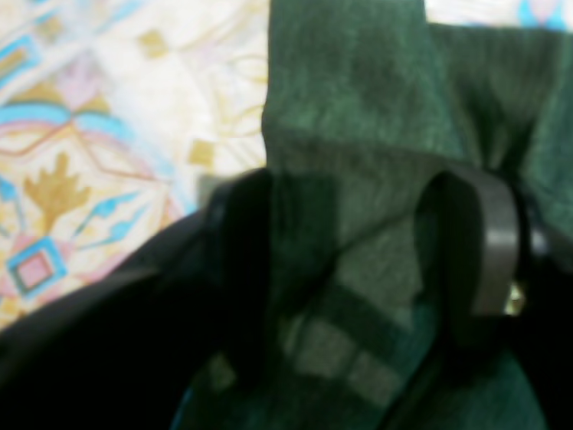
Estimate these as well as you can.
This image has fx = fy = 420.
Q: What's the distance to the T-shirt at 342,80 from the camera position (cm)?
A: Roughly 11.0 cm from the viewpoint.
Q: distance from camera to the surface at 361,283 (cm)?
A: 10.7 cm from the camera.
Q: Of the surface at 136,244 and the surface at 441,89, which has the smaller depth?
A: The surface at 441,89 sits closer.
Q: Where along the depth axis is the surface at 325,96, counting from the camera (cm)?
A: Looks like 11.0 cm.
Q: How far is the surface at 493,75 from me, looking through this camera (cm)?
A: Its depth is about 10.7 cm.
